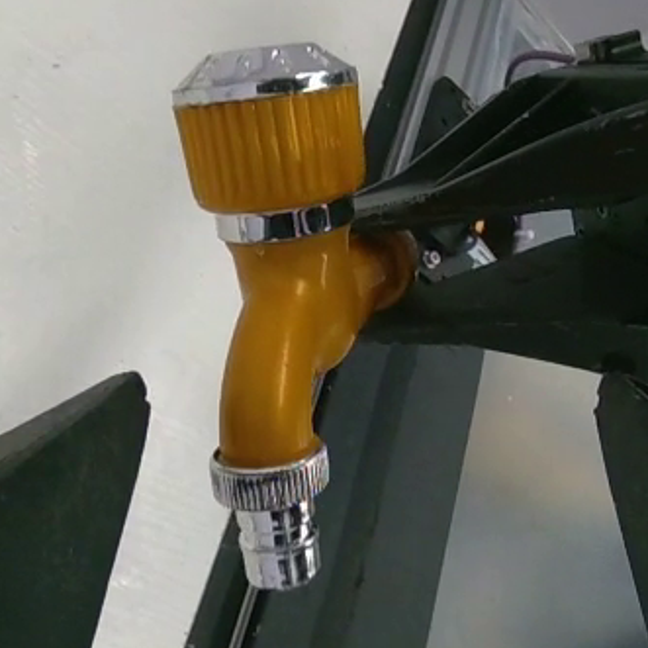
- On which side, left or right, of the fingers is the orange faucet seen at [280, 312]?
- Left.
